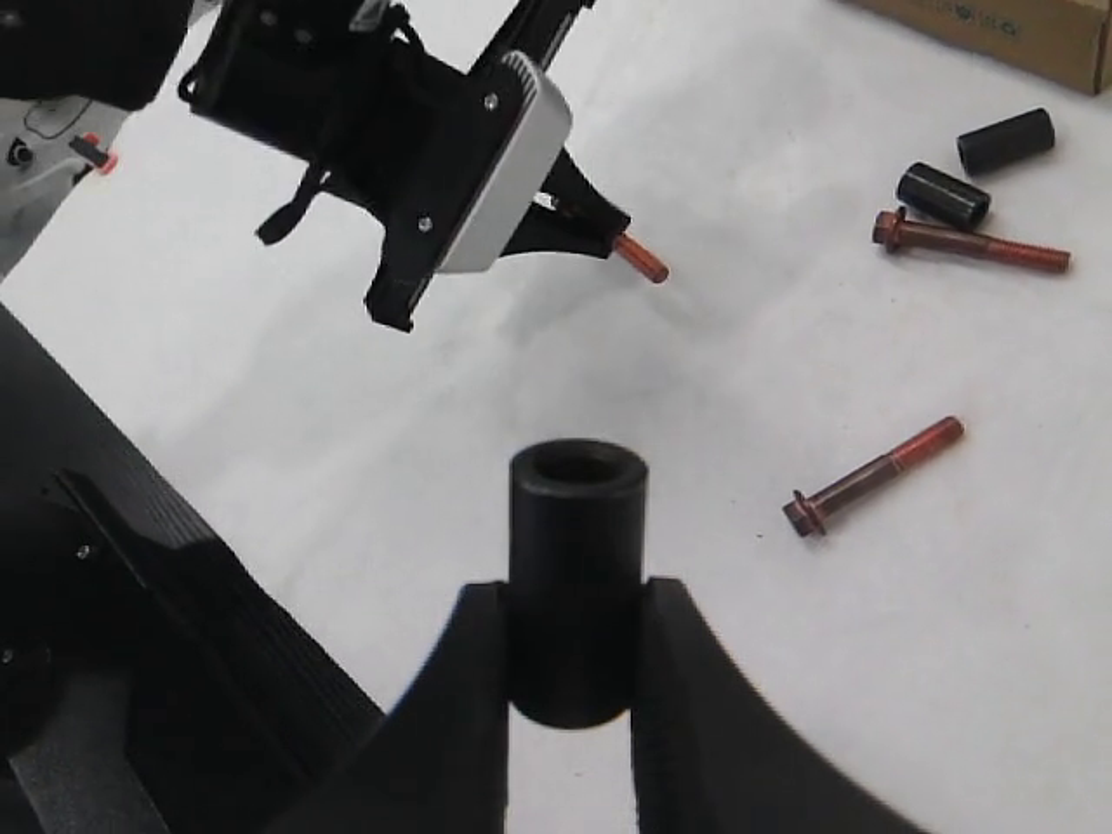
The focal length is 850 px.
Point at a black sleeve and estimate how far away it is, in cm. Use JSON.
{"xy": [575, 556], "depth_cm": 10.4}
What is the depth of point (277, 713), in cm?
42.1
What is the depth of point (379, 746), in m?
0.079
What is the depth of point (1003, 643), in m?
0.306
